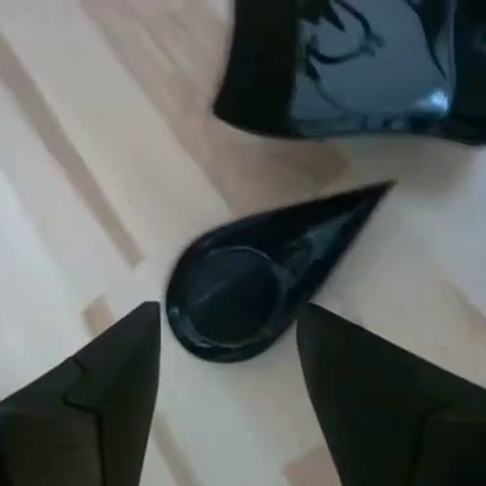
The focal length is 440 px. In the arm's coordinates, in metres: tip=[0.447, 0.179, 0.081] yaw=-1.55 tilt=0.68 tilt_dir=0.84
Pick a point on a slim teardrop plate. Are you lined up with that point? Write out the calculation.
Slim teardrop plate: at (255, 276)
Going straight down, the gripper lands at: (292, 310)
Gap right in the picture ≈ -0.012 m
Gap up in the picture ≈ 0.012 m
Picture right, in the arm's axes = (cos(yaw), sin(yaw)) = (cos(-1.55), sin(-1.55)) = (0.021, -1.000)
Picture up, in the arm's axes = (-sin(yaw), cos(yaw)) = (1.000, 0.021)
Move = gap right · picture right + gap up · picture up = -0.012 · (0.021, -1.000) + 0.012 · (1.000, 0.021) = (0.012, 0.012) m
Goal = tip + move = (0.447, 0.179) + (0.012, 0.012) = (0.459, 0.191) m
Length of the move = √(0.012² + 0.012²) = 0.017 m
Lined up (within 0.02 m)? 0.017 < 0.02, so yes
